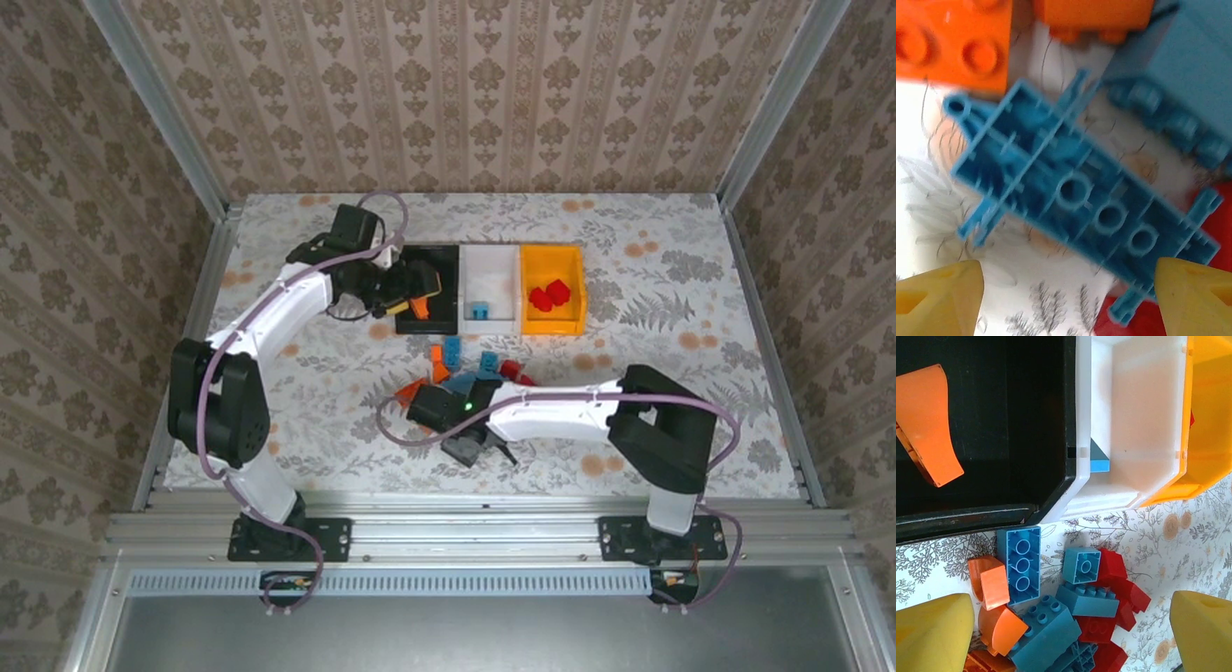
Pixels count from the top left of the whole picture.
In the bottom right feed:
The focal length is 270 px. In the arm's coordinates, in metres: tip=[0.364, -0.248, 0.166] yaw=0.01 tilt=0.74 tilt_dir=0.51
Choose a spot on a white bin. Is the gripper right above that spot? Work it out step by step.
White bin: pixel (1141, 420)
Where the gripper would land: (964, 540)
Offset right in the image ≈ 0.169 m
Offset up in the image ≈ 0.093 m
Image right, in the arm's axes = (cos(yaw), sin(yaw)) = (cos(0.01), sin(0.01)) = (1.000, 0.010)
Image up, in the arm's axes = (-sin(yaw), cos(yaw)) = (-0.010, 1.000)
Move = offset right × image right + offset up × image up = 0.169 × (1.000, 0.010) + 0.093 × (-0.010, 1.000) = (0.168, 0.095) m
New position = tip + move = (0.364, -0.248) + (0.168, 0.095) = (0.532, -0.153) m
Distance to move = √(0.168² + 0.095²) = 0.193 m
Lined up (within 0.02 m)? 0.193 ≥ 0.02, so no
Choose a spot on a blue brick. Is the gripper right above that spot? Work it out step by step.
Blue brick: pixel (1101, 462)
Where the gripper would land: (964, 540)
Offset right in the image ≈ 0.109 m
Offset up in the image ≈ 0.053 m
Image right, in the arm's axes = (cos(yaw), sin(yaw)) = (cos(0.01), sin(0.01)) = (1.000, 0.010)
Image up, in the arm's axes = (-sin(yaw), cos(yaw)) = (-0.010, 1.000)
Move = offset right × image right + offset up × image up = 0.109 × (1.000, 0.010) + 0.053 × (-0.010, 1.000) = (0.108, 0.054) m
New position = tip + move = (0.364, -0.248) + (0.108, 0.054) = (0.472, -0.194) m
Distance to move = √(0.108² + 0.054²) = 0.121 m
Lined up (within 0.02 m)? 0.121 ≥ 0.02, so no
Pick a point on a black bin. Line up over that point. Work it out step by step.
Black bin: pixel (1009, 427)
Where the gripper would land: (964, 540)
Offset right in the image ≈ 0.049 m
Offset up in the image ≈ 0.083 m
Image right, in the arm's axes = (cos(yaw), sin(yaw)) = (cos(0.01), sin(0.01)) = (1.000, 0.010)
Image up, in the arm's axes = (-sin(yaw), cos(yaw)) = (-0.010, 1.000)
Move = offset right × image right + offset up × image up = 0.049 × (1.000, 0.010) + 0.083 × (-0.010, 1.000) = (0.048, 0.083) m
New position = tip + move = (0.364, -0.248) + (0.048, 0.083) = (0.412, -0.165) m
Distance to move = √(0.048² + 0.083²) = 0.096 m
Lined up before moving (within 0.02 m)? 0.096 ≥ 0.02, so no
